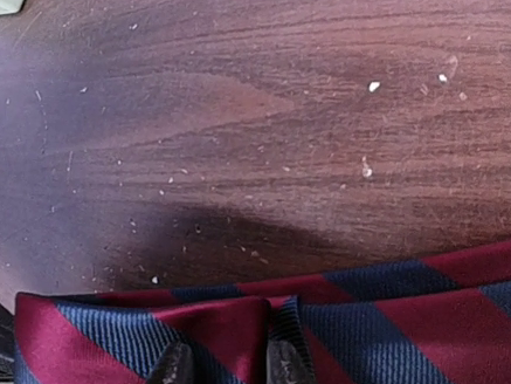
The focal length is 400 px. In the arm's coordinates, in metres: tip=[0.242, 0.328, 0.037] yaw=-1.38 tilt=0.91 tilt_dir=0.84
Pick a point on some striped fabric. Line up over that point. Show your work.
Striped fabric: at (465, 338)
Where the gripper would land: (229, 359)
Gap right in the picture ≈ 0.055 m
Gap up in the picture ≈ 0.003 m
Picture right, in the arm's axes = (cos(yaw), sin(yaw)) = (cos(-1.38), sin(-1.38)) = (0.190, -0.982)
Picture up, in the arm's axes = (-sin(yaw), cos(yaw)) = (0.982, 0.190)
Move = gap right × picture right + gap up × picture up = 0.055 × (0.190, -0.982) + 0.003 × (0.982, 0.190) = (0.013, -0.053) m
Target = tip + move = (0.242, 0.328) + (0.013, -0.053) = (0.255, 0.275) m
Length of the move = √(0.013² + (-0.053)²) = 0.055 m
Lined up already (within 0.02 m)? 0.055 ≥ 0.02, so no
